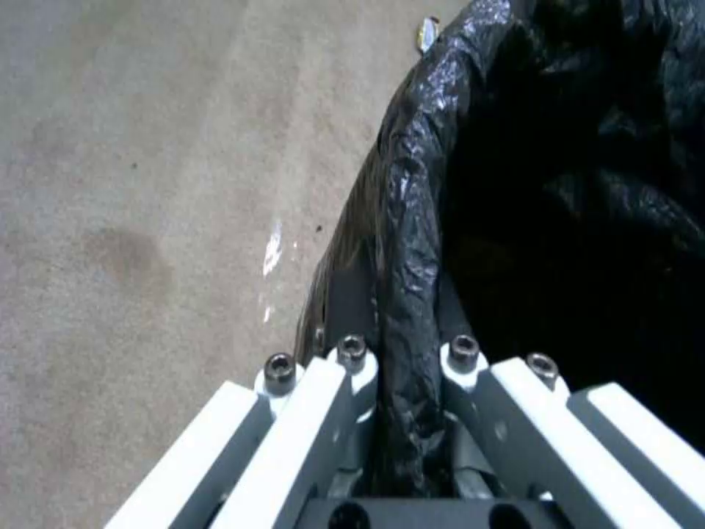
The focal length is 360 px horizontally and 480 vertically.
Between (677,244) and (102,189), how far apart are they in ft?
1.906

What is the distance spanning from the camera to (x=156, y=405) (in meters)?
0.396

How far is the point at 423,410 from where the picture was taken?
0.086 m

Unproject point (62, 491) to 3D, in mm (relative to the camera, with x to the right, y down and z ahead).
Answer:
(-277, 163, 336)

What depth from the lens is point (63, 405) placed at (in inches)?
14.31

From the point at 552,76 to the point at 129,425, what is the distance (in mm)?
438

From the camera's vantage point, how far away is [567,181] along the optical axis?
0.656 ft

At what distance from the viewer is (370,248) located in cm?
11.4

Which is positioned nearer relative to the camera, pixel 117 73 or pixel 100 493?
pixel 100 493

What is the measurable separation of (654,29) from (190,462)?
20.9cm

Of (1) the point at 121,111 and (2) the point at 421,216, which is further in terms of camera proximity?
(1) the point at 121,111

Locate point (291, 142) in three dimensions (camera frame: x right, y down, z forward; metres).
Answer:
(-0.113, -0.163, 0.647)

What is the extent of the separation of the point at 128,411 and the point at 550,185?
42.7cm

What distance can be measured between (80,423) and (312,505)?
416 mm

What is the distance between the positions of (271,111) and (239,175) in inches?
5.53

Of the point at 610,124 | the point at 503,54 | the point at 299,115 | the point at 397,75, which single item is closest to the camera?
the point at 503,54

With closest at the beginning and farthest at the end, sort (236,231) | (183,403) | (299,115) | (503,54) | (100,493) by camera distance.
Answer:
(503,54) < (100,493) < (183,403) < (236,231) < (299,115)

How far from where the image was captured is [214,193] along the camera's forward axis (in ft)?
1.762

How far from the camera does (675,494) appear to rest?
60 mm

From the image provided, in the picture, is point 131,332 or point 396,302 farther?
point 131,332

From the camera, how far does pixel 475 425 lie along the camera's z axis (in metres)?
0.084

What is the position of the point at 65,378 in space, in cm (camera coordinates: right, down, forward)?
(-30.5, 9.1, 37.4)

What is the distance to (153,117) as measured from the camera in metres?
0.547
